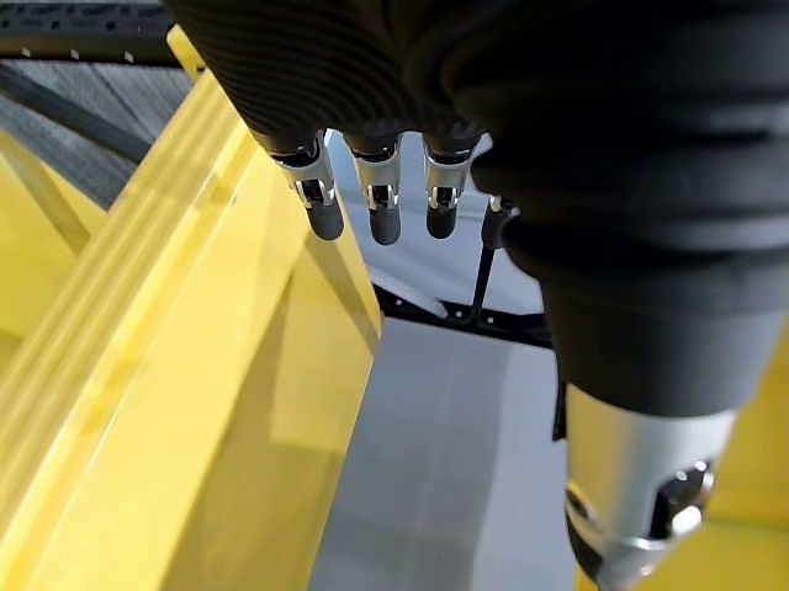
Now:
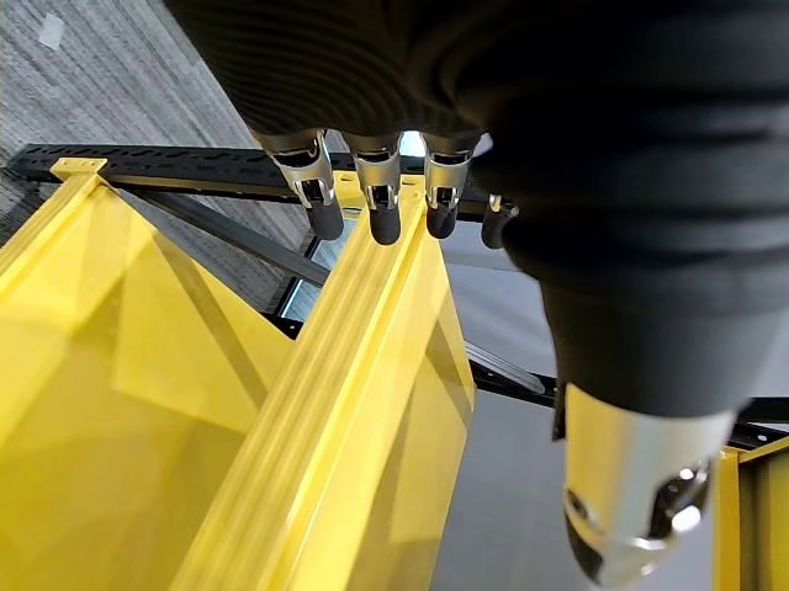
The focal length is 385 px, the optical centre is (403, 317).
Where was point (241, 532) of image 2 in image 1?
[27, 404]
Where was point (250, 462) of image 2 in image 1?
[47, 329]
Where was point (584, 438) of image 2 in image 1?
on the gripper
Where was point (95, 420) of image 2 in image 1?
out of view
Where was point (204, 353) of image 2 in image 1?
[63, 277]
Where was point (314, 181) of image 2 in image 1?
on the gripper
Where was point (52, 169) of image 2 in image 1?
out of view
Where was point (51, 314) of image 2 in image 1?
out of view
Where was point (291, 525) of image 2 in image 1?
[95, 393]
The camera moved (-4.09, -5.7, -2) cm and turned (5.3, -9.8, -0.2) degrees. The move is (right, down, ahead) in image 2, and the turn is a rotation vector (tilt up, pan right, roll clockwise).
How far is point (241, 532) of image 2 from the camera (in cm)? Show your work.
Same point in image 1: (27, 404)
Lens distortion: small
Without the rotation = (27, 404) rotated by (-5.3, 9.8, 0.2) degrees = (131, 427)
Parallax in x = 131 − 241 = -110 px
Pixels from centre = 131 − 403 = -272 px
Depth = (focal length × move right − pixels from centre × move ahead) / parallax = (385 × (-4.09) − (-272) × (-2)) / (-110) = (-1574.65 − 544) / (-110) = -2118.65 / (-110) = 19.3 cm
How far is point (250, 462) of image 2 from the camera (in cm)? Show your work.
Same point in image 1: (47, 329)
Lens distortion: small
Without the rotation = (47, 329) rotated by (-5.3, 9.8, 0.2) degrees = (152, 360)
Parallax in y = 360 − 462 = -102 px
Pixels from centre = 360 − 317 = 43 px
Depth = (focal length × move down − pixels from centre × move ahead) / parallax = (385 × (-5.7) − 43 × (-2)) / (-102) = (-2194.5 − (-86)) / (-102) = -2108.5 / (-102) = 20.7 cm
